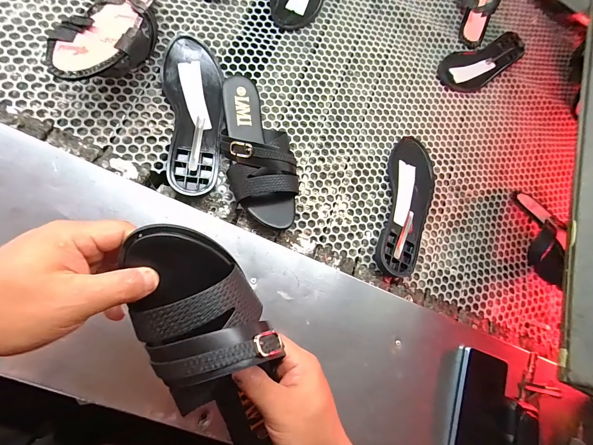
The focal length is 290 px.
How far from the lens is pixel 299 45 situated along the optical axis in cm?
50.4

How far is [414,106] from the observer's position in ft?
1.80

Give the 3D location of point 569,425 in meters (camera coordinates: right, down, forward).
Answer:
(0.422, 0.314, 0.449)

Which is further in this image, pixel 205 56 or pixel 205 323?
pixel 205 56

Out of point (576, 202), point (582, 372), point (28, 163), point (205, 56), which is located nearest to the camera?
point (582, 372)

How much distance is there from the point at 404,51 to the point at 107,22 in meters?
0.49

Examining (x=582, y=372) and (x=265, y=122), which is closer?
(x=582, y=372)

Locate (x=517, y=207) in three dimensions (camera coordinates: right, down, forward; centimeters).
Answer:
(41.7, -2.8, 54.7)

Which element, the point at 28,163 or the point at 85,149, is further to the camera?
the point at 85,149

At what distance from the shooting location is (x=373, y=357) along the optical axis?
406 millimetres

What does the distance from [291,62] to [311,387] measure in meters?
0.48

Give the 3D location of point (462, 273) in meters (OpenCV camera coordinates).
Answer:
(0.282, 0.087, 0.492)

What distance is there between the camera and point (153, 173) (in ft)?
1.31

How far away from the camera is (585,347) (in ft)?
1.01

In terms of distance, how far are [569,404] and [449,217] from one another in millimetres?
336

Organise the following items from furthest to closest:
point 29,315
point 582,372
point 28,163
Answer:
point 28,163
point 582,372
point 29,315

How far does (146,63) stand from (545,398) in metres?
0.80

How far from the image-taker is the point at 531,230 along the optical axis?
21.68 inches

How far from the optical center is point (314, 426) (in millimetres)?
251

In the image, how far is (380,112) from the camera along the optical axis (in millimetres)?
523

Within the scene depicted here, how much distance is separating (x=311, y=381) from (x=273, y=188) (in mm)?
233

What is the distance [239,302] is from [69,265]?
117mm

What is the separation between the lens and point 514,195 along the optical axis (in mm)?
547
